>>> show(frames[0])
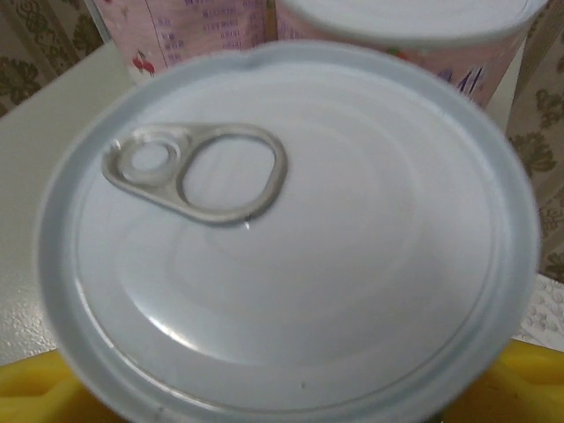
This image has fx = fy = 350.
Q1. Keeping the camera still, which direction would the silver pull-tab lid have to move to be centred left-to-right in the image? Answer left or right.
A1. Right.

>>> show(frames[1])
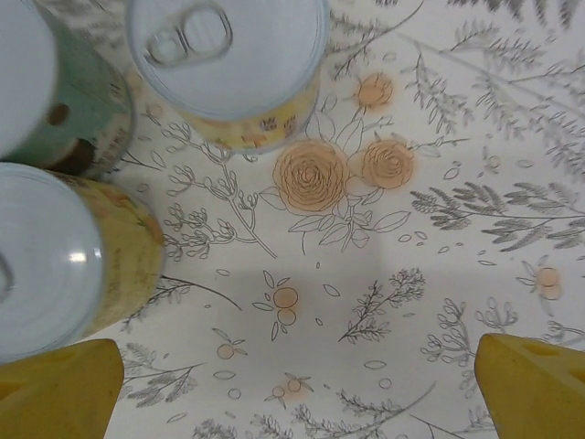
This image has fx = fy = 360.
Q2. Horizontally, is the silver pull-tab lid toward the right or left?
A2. Left.

